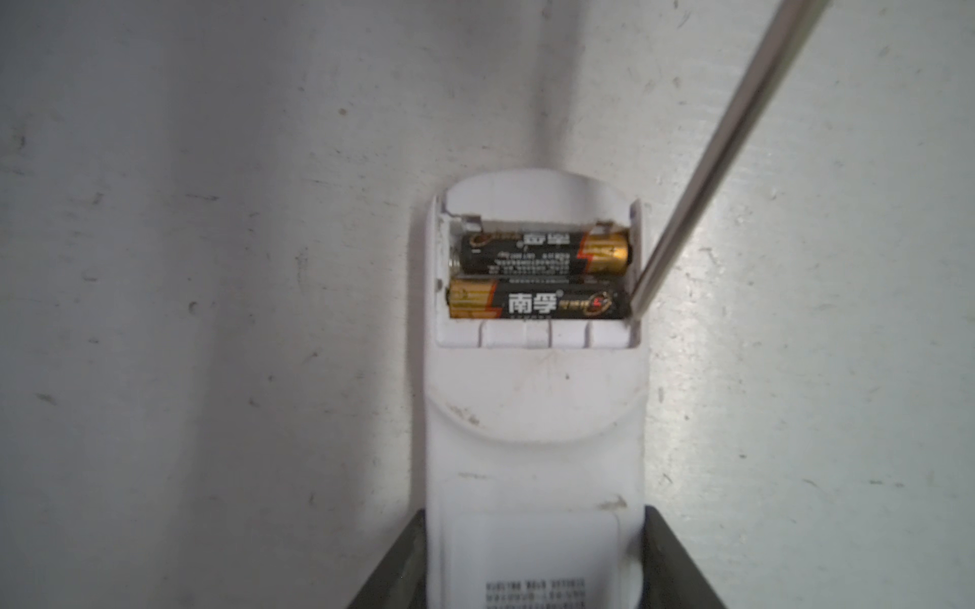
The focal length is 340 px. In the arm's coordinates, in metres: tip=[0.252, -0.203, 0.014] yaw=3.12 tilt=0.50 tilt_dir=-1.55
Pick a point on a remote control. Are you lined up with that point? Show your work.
Remote control: pixel (537, 422)
Spot straight below the gripper: (523, 532)
Error right in the image ≈ 0.004 m
Error up in the image ≈ 0.031 m
Image right, in the arm's axes = (cos(yaw), sin(yaw)) = (cos(3.12), sin(3.12)) = (-1.000, 0.022)
Image up, in the arm's axes = (-sin(yaw), cos(yaw)) = (-0.022, -1.000)
Move = error right × image right + error up × image up = 0.004 × (-1.000, 0.022) + 0.031 × (-0.022, -1.000) = (-0.005, -0.031) m
Goal = tip + move = (0.252, -0.203) + (-0.005, -0.031) = (0.247, -0.234) m
Distance to move = √((-0.005)² + (-0.031)²) = 0.031 m
Lined up (within 0.02 m)? 0.031 ≥ 0.02, so no
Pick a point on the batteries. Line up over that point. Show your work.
Batteries: pixel (539, 268)
Spot straight below the gripper: (523, 532)
Error right in the image ≈ 0.006 m
Error up in the image ≈ 0.066 m
Image right, in the arm's axes = (cos(yaw), sin(yaw)) = (cos(3.12), sin(3.12)) = (-1.000, 0.022)
Image up, in the arm's axes = (-sin(yaw), cos(yaw)) = (-0.022, -1.000)
Move = error right × image right + error up × image up = 0.006 × (-1.000, 0.022) + 0.066 × (-0.022, -1.000) = (-0.007, -0.066) m
Goal = tip + move = (0.252, -0.203) + (-0.007, -0.066) = (0.245, -0.269) m
Distance to move = √((-0.007)² + (-0.066)²) = 0.066 m
Lined up already (within 0.02 m)? 0.066 ≥ 0.02, so no
